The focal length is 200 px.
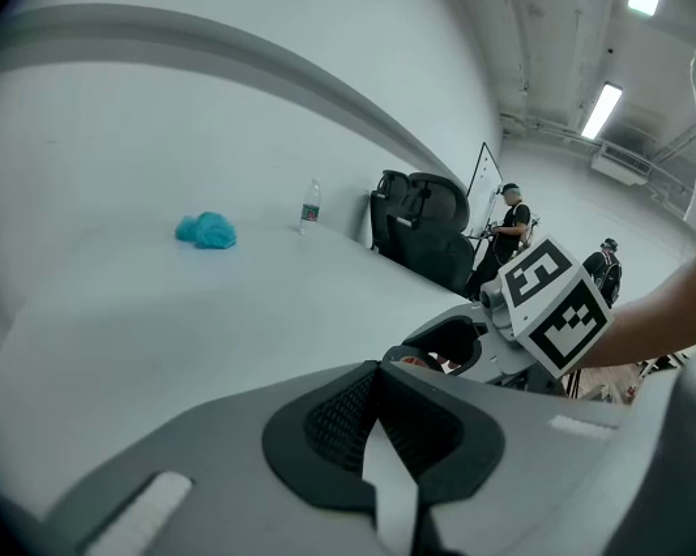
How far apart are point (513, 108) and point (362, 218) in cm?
338.9

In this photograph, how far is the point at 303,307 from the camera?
0.371 metres

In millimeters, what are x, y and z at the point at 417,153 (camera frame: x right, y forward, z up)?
(582, 1473, 1101)

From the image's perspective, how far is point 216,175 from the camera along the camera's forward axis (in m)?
0.709

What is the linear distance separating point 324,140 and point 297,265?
82.7 cm

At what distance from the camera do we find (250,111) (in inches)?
25.83

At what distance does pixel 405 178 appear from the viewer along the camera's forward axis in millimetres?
1008

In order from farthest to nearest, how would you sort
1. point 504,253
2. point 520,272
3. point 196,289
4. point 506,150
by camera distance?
point 506,150
point 504,253
point 196,289
point 520,272

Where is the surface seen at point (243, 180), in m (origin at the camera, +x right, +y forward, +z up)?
(-0.481, 0.797, 0.430)

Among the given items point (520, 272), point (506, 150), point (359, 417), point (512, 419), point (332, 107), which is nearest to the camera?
point (512, 419)

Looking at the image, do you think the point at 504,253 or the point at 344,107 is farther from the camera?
the point at 504,253

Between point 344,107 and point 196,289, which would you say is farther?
point 344,107

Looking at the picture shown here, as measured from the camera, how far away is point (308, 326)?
326 mm

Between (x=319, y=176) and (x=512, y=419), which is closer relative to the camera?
(x=512, y=419)

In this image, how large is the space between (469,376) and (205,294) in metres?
0.409

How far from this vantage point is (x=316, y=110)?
825mm

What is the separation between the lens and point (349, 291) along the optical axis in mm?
463

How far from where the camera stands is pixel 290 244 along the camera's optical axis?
0.658 metres

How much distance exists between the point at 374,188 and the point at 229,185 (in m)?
0.971

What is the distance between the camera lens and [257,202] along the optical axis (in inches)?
35.03

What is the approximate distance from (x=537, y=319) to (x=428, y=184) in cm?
63.1

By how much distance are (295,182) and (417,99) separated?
3.486 ft

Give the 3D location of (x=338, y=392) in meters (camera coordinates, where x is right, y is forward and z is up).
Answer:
(-0.005, 0.075, -0.046)
